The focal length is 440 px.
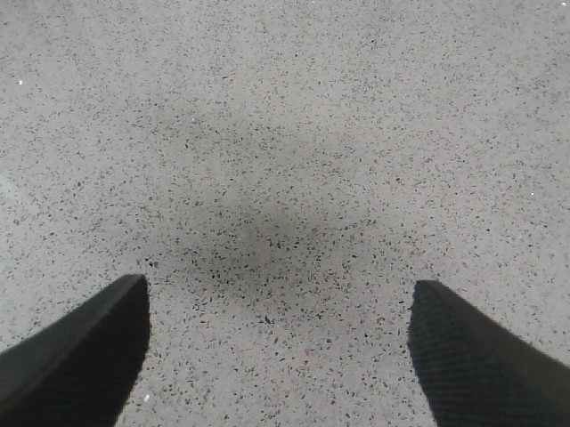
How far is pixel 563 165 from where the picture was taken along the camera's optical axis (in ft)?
1.080

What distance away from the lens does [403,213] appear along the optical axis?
311 mm

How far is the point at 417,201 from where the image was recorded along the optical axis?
1.033 ft

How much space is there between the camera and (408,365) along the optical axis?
26.7 centimetres

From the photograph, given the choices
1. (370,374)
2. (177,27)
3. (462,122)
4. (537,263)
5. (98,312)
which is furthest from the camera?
(177,27)

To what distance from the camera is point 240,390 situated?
26.1 centimetres

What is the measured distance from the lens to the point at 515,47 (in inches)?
14.81

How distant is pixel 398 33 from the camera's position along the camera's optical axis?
38.2 centimetres

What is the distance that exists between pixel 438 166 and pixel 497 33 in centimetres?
15.0

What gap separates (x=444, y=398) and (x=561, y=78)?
356 millimetres

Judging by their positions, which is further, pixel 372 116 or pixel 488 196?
pixel 372 116

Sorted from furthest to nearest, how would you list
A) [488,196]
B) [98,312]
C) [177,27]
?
[177,27]
[488,196]
[98,312]

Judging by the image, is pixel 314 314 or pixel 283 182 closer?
pixel 314 314

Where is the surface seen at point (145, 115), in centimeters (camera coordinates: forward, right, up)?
(34.2, -10.6, 6.9)

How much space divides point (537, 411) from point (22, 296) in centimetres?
29.9

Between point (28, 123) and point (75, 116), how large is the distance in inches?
1.35

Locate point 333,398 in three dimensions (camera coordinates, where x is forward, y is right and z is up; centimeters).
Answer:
(26.0, 3.0, -11.5)

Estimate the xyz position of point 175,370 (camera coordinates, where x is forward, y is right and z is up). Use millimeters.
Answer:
(266, -64, -101)

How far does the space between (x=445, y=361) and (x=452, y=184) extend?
240 millimetres

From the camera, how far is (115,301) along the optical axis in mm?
99

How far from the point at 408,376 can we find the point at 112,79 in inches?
12.12

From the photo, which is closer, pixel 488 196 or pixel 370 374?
pixel 370 374

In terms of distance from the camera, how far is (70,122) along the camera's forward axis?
0.339 metres
